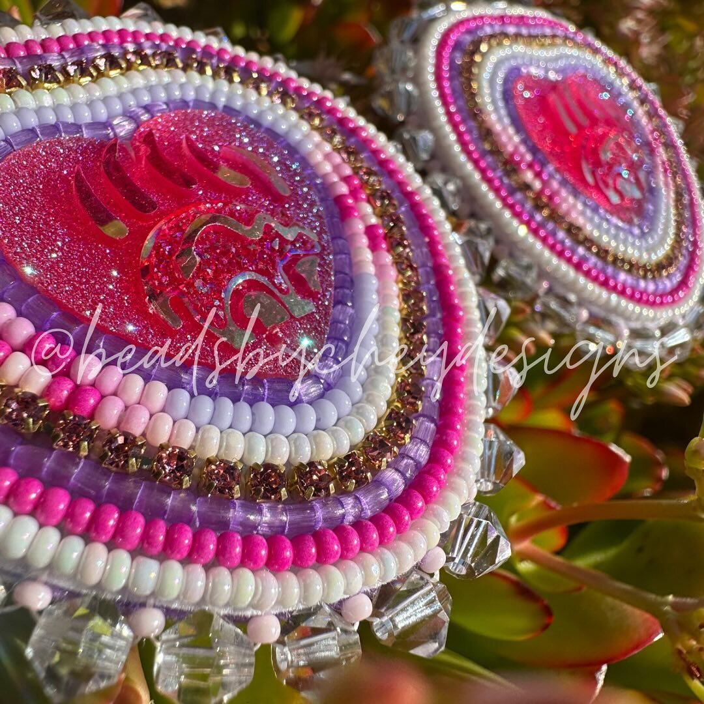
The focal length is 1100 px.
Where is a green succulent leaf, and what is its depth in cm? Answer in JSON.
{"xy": [571, 633], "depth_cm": 8.5}
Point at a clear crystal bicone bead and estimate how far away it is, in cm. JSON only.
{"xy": [315, 649], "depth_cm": 7.2}
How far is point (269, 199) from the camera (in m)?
0.081
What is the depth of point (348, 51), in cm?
11.1
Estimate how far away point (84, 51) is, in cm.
8.1
